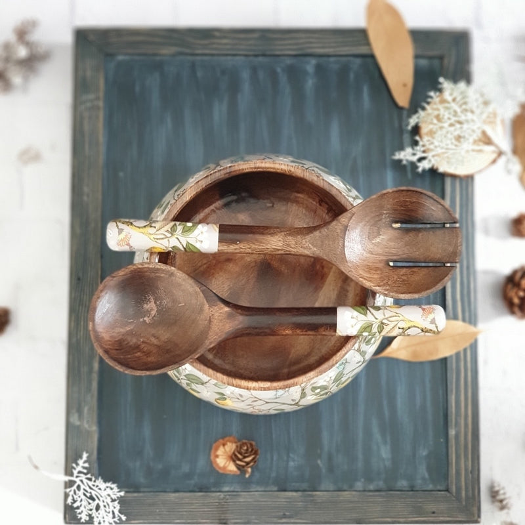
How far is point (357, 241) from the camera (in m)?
0.572
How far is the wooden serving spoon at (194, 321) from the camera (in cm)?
55.0
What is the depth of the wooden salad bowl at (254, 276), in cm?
63.3
